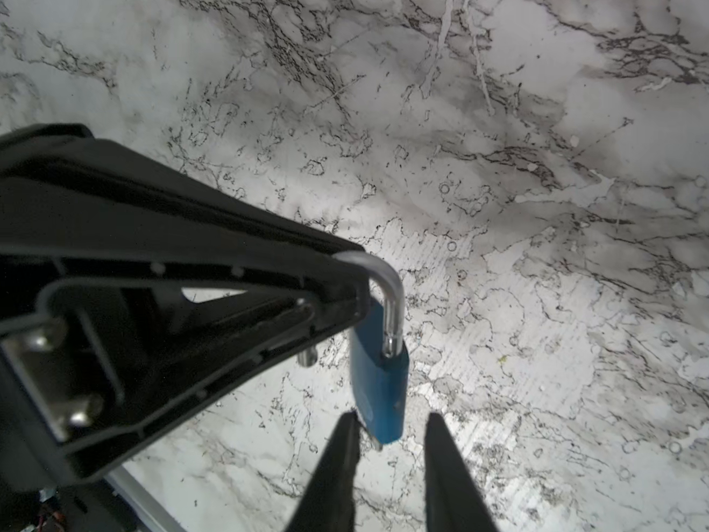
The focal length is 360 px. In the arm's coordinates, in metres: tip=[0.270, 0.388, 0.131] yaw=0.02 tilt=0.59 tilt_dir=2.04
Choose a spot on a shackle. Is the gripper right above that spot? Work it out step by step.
Shackle: pixel (392, 304)
Where the gripper would land: (394, 428)
Error right in the image ≈ 0.000 m
Error up in the image ≈ 0.031 m
Image right, in the arm's axes = (cos(yaw), sin(yaw)) = (cos(0.02), sin(0.02)) = (1.000, 0.020)
Image up, in the arm's axes = (-sin(yaw), cos(yaw)) = (-0.020, 1.000)
Move = error right × image right + error up × image up = 0.000 × (1.000, 0.020) + 0.031 × (-0.020, 1.000) = (-0.001, 0.031) m
Target = tip + move = (0.270, 0.388) + (-0.001, 0.031) = (0.269, 0.419) m
Distance to move = √((-0.001)² + 0.031²) = 0.031 m
Lined up (within 0.02 m)? 0.031 ≥ 0.02, so no
